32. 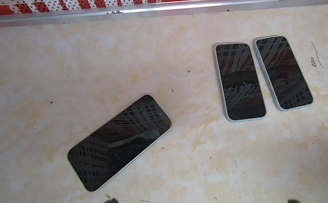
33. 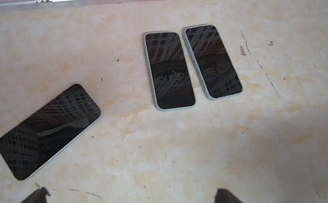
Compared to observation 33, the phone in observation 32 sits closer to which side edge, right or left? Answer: right
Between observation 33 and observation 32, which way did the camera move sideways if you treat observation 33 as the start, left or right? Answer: left
